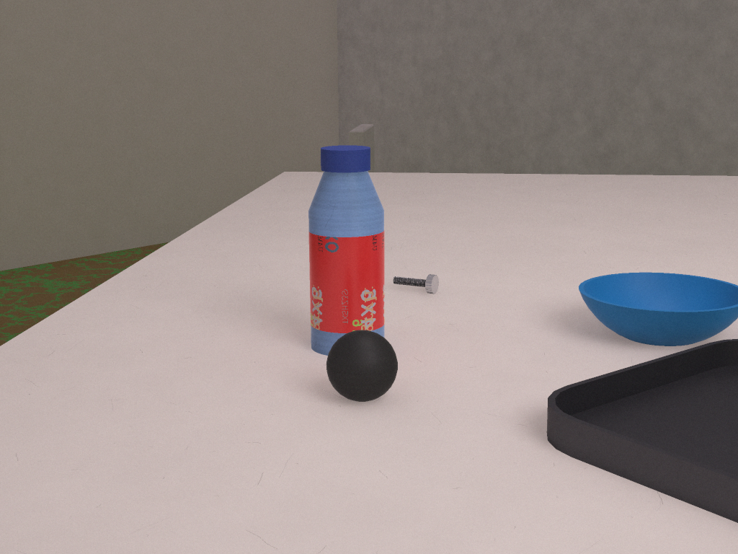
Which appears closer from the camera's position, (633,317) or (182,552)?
(182,552)

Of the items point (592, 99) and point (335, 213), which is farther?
point (592, 99)

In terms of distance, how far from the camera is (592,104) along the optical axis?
388.7cm

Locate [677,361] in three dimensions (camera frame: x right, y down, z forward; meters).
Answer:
(0.170, 0.047, 0.592)

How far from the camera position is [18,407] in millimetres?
568

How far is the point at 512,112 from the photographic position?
13.597 ft

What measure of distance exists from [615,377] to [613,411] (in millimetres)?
21

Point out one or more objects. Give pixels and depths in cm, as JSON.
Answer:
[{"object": "bottle", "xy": [345, 249], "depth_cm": 63.7}, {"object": "bowl", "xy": [661, 298], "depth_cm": 72.9}]

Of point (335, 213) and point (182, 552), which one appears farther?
point (335, 213)

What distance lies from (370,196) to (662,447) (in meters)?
0.234

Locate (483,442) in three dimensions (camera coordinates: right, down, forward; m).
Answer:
(0.055, 0.079, 0.516)

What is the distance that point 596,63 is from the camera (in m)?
3.849

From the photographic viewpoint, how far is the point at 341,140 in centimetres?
483.0

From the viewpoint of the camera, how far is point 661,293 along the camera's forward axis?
73.0 centimetres

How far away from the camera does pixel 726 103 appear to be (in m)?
3.533

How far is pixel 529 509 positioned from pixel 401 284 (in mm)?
387

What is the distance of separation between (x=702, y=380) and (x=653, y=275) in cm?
15.2

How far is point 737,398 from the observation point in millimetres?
565
